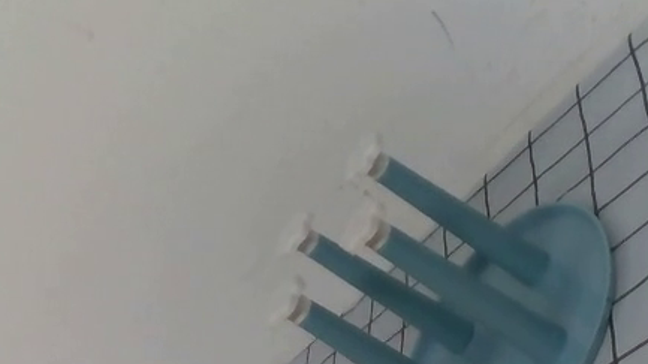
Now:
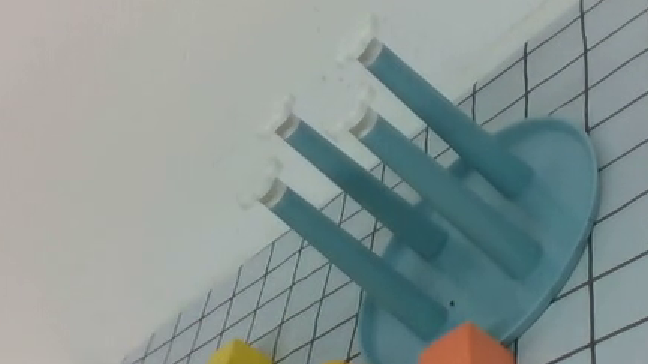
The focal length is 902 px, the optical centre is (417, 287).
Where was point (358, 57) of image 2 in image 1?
[367, 172]
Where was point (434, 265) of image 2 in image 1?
[464, 358]
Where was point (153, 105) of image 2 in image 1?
[181, 230]
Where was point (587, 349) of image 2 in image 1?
out of view
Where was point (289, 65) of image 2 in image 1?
[306, 177]
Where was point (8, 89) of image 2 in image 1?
[44, 230]
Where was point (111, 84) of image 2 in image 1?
[140, 215]
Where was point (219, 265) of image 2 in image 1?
out of view
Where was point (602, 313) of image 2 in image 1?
out of view
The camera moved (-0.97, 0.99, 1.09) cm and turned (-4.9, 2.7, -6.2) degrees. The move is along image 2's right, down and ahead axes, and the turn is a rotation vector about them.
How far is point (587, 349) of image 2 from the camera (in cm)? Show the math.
Same point in image 1: out of view, so can't triangulate
Depth by eye ≈ 39.7 cm
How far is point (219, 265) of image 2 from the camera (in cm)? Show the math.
Same point in image 1: out of view, so can't triangulate
Depth by eye ≈ 80.4 cm
